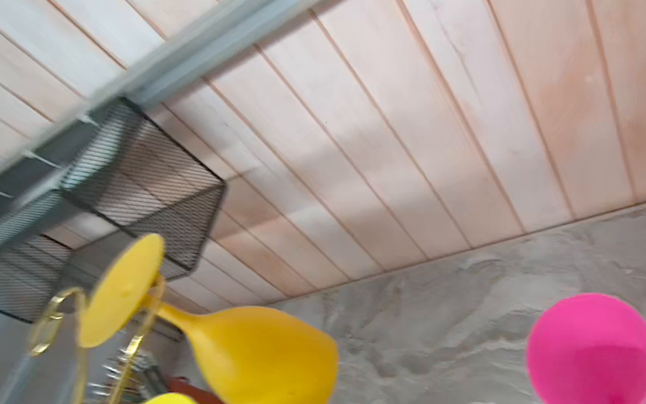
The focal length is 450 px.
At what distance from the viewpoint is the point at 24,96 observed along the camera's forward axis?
57.8cm

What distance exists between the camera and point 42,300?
26.75 inches

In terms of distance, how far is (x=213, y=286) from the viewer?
32.32 inches

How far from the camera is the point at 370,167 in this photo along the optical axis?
1.769 ft

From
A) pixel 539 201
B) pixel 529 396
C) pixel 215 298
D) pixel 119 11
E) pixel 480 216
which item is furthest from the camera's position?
pixel 215 298

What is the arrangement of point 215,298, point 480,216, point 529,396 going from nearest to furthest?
point 529,396
point 480,216
point 215,298

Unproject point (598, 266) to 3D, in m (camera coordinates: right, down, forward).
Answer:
(0.305, 0.067, 0.440)

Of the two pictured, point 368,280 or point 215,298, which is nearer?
point 368,280

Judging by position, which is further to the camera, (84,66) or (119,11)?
(84,66)

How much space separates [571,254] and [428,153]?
0.659 ft

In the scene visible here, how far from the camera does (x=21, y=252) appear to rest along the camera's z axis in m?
0.688

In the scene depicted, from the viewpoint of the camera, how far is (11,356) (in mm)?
693

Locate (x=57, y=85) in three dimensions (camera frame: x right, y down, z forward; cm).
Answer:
(-27.2, -11.3, 55.7)

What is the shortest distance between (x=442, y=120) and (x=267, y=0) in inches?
7.89

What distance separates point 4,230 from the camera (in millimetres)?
518

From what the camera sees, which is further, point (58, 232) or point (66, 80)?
point (58, 232)

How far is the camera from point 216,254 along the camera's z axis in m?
0.748

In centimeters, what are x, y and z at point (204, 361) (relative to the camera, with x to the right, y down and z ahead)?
(-7.9, 10.7, 32.9)

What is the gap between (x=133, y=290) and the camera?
11.73 inches

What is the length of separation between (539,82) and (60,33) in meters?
0.464

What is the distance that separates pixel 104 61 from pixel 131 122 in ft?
0.281

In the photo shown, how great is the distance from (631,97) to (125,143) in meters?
0.481

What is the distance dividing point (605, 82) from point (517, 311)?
24.9 cm
